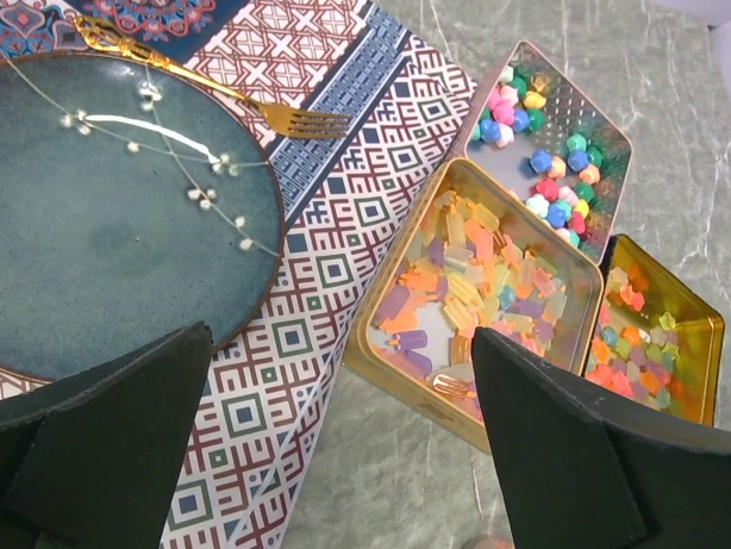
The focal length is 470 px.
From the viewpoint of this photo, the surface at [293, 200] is 35.8 centimeters away.
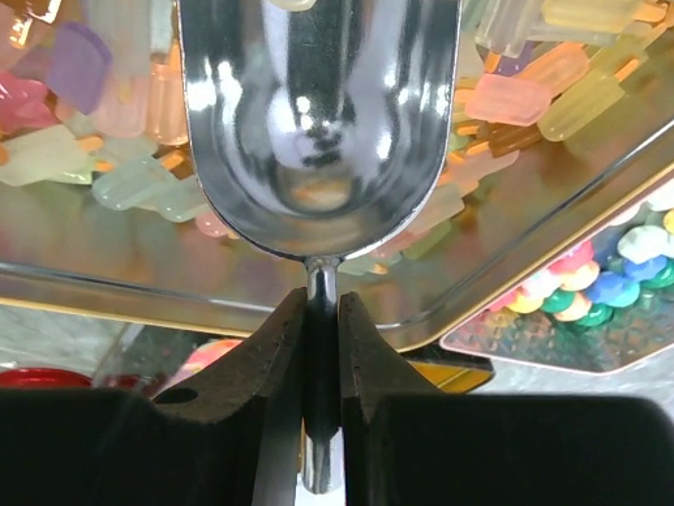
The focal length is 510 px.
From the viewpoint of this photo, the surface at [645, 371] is 52.6 centimeters away.
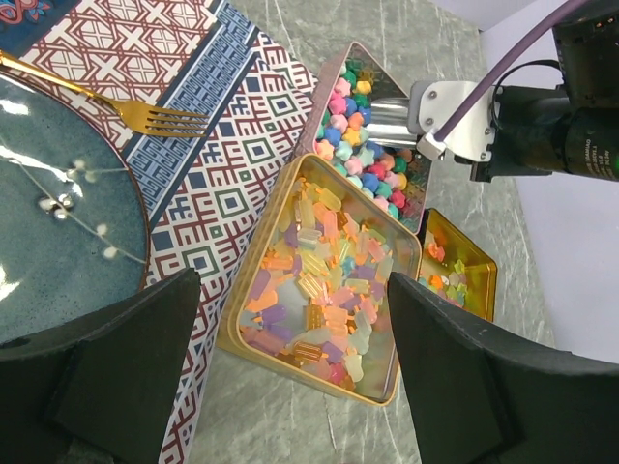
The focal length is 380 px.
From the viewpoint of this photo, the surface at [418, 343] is 10.8 centimeters away.
